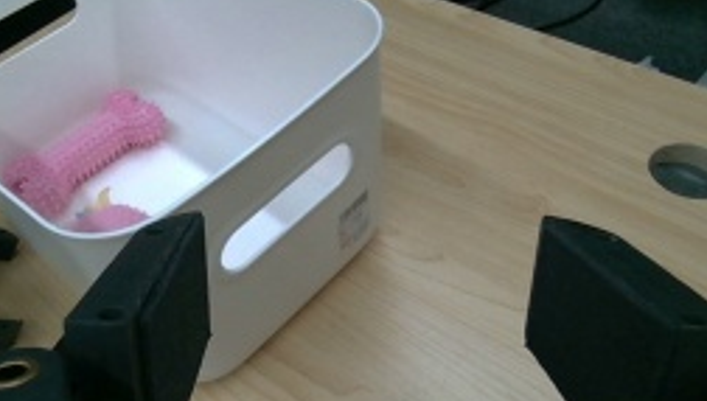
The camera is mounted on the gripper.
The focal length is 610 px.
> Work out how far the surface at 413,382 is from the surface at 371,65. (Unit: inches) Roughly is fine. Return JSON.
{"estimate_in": 7}
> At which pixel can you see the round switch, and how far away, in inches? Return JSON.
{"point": null, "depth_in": null}
